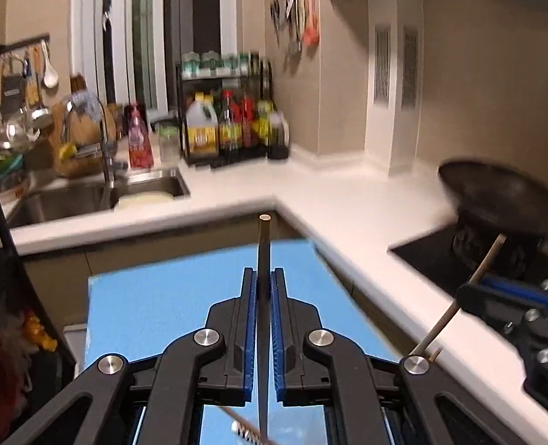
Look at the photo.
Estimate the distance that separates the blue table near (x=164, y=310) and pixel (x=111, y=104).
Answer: about 41.7 inches
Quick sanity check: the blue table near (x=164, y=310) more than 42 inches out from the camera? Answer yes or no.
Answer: no
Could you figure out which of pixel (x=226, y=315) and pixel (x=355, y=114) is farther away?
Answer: pixel (x=355, y=114)
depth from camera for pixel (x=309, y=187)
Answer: about 38.7 inches
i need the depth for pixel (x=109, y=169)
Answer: about 42.9 inches
